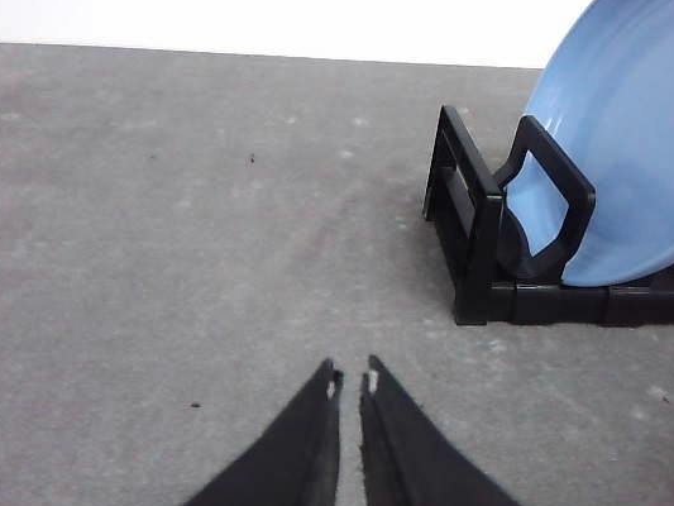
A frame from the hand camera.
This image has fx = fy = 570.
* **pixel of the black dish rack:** x=487, y=252
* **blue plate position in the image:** x=651, y=151
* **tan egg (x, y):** Not in the image
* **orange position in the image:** No orange visible
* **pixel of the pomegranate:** Not in view
